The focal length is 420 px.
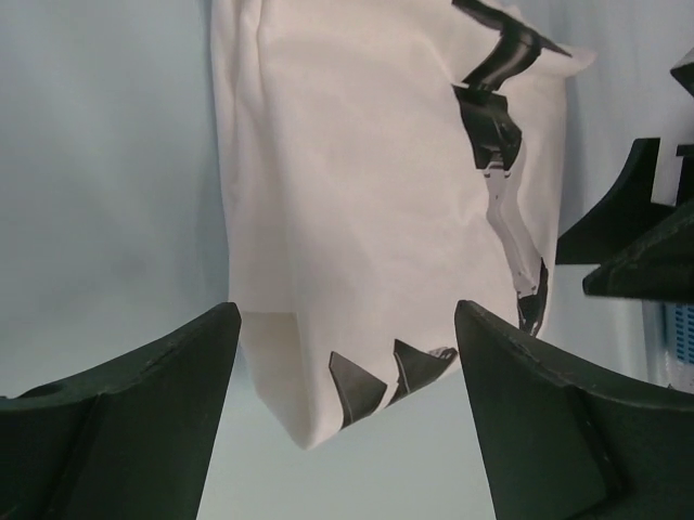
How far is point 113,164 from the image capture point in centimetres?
15.9

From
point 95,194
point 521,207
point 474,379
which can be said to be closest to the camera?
point 474,379

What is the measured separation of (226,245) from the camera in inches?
7.36

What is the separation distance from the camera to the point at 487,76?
0.820 ft

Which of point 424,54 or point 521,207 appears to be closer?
point 424,54

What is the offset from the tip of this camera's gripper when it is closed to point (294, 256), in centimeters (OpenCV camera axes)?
(-2.2, -1.7, 3.5)

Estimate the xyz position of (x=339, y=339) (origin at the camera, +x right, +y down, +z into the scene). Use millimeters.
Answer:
(-5, 39, 194)

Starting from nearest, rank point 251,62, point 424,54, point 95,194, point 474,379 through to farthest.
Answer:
1. point 474,379
2. point 95,194
3. point 251,62
4. point 424,54

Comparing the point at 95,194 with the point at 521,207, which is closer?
the point at 95,194

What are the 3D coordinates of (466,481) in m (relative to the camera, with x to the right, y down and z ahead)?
(0.086, 0.167, 0.307)

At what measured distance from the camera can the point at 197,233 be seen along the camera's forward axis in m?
0.180

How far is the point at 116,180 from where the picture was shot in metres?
0.160

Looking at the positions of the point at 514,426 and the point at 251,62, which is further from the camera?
the point at 251,62

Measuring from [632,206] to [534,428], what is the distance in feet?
0.917

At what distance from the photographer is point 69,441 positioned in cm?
6.0

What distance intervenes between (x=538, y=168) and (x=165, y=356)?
0.279m

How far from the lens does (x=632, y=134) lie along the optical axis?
0.450m

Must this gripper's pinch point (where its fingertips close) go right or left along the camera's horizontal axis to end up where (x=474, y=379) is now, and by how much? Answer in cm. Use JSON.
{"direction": "right", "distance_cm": 4.0}

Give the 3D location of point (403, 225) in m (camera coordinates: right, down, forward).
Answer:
(0.028, -0.015, 0.218)

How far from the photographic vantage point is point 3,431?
0.049 meters

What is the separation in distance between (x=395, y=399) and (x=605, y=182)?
0.343 meters

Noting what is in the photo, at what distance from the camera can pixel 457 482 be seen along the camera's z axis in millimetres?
299

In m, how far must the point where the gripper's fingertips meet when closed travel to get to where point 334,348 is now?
0.049

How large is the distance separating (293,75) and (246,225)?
68mm

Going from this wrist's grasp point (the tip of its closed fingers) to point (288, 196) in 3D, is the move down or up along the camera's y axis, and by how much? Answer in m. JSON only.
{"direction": "up", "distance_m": 0.043}

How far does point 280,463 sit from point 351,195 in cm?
13.7

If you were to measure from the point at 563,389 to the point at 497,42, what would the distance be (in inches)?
8.90
